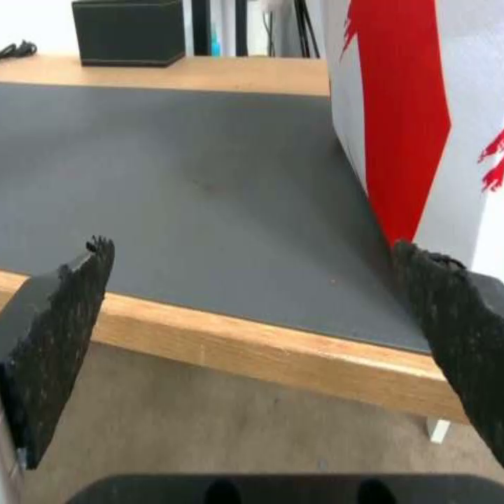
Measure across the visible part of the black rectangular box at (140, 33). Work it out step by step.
True size ≈ 22.7 cm
Edges: (76, 33), (184, 33)
Size in pixels = 184 − 76 = 108 px
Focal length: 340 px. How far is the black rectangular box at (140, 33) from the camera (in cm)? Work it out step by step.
Depth = focal length × true size ÷ size in pixels = 340 × 22.7 ÷ 108 = 71.5 cm
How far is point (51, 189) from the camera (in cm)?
32.7
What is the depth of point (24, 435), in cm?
7.7
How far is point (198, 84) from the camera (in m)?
0.590
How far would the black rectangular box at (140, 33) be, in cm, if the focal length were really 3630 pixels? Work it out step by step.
Depth = focal length × true size ÷ size in pixels = 3630 × 22.7 ÷ 108 = 763.0 cm
